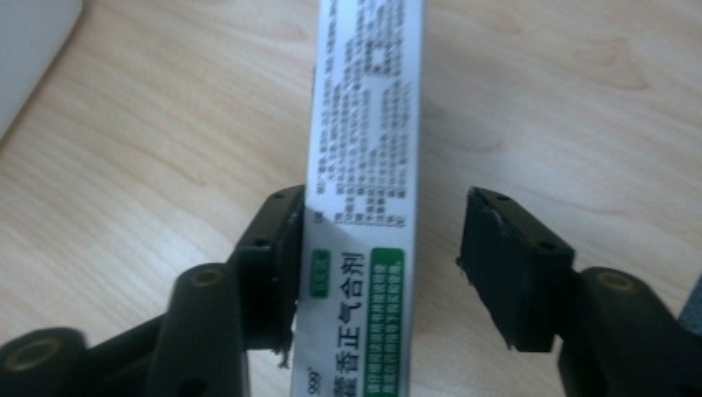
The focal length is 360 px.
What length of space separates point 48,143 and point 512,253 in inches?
9.29

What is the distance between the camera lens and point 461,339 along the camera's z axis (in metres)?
0.171

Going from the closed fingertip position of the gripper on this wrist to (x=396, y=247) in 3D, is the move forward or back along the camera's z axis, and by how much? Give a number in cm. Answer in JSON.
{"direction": "back", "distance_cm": 2.7}

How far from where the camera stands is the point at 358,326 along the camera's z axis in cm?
8.4

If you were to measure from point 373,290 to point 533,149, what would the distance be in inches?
5.30

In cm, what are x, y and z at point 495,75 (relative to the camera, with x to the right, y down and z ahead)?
(7.4, -6.3, 18.3)

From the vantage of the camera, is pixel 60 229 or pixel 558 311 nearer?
pixel 558 311

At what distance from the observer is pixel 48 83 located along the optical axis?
7.83 inches

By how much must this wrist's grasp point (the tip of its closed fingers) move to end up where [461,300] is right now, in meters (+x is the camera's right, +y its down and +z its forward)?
(0.044, 0.043, 0.060)

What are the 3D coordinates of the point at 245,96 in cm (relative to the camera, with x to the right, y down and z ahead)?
(-5.5, -5.4, 19.1)

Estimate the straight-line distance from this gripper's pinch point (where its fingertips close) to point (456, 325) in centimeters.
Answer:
9.1

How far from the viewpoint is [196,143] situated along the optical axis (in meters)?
0.190

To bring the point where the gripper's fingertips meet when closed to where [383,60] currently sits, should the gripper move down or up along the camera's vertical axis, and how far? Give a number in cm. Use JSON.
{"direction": "up", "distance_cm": 4.1}

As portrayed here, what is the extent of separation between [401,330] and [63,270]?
7.58 inches

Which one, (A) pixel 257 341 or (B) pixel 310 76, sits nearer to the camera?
(A) pixel 257 341

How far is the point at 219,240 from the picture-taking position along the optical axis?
0.602 feet

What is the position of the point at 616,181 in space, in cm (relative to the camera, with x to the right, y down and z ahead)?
(13.0, -0.8, 17.4)

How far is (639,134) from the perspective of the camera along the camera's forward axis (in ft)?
0.575

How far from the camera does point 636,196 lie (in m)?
0.172

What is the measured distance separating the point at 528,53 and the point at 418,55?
0.125m

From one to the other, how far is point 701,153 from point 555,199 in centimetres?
7.2

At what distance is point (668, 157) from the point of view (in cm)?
17.3

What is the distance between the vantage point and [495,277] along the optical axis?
85 mm

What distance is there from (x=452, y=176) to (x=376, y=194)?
10.3cm
